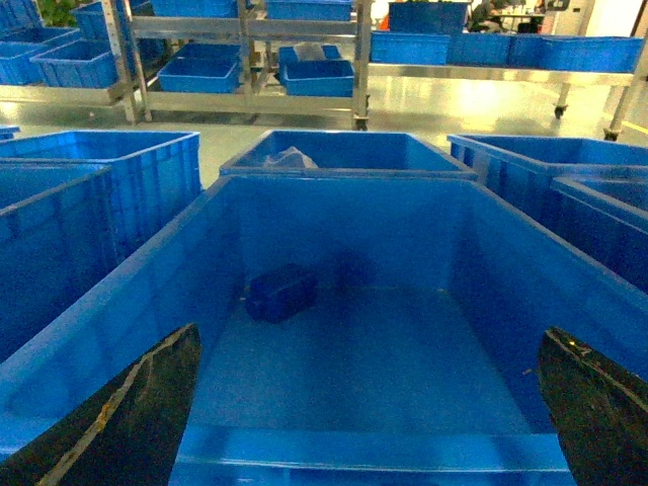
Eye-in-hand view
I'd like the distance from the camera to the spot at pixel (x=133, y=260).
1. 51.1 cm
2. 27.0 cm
2

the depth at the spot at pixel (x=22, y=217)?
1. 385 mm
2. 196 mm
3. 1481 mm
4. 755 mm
1

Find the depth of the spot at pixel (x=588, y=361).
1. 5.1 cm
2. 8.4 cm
2

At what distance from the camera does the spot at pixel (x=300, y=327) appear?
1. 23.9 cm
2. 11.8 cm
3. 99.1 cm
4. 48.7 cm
4

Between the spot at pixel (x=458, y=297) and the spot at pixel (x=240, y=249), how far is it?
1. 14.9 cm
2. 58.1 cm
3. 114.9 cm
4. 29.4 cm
4

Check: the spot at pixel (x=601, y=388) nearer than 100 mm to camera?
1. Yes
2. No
1

